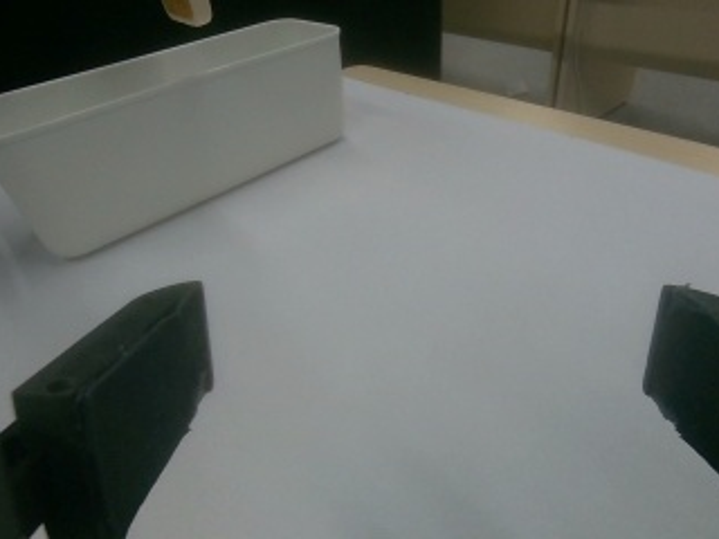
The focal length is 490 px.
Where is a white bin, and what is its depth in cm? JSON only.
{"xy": [108, 144], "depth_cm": 31.7}
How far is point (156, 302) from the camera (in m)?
0.081
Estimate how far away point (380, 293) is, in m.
0.290
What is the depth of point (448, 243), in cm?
32.1
